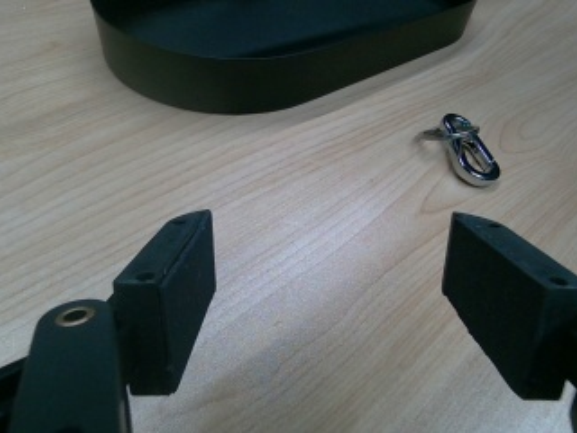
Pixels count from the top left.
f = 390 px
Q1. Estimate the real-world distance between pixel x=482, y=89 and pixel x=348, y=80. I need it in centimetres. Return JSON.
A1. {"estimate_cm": 9.2}

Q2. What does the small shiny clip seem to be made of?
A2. Silver-coloured metal

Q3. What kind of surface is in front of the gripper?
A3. It is a light tabletop with a wood-grain pattern.

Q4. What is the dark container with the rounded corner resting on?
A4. The wood-grain tabletop

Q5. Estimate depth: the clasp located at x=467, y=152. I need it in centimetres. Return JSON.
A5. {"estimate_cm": 20.1}

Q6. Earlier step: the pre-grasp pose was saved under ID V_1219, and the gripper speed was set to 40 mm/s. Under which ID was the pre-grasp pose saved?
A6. V_1219

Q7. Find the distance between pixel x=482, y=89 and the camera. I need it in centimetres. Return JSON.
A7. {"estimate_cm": 25.3}

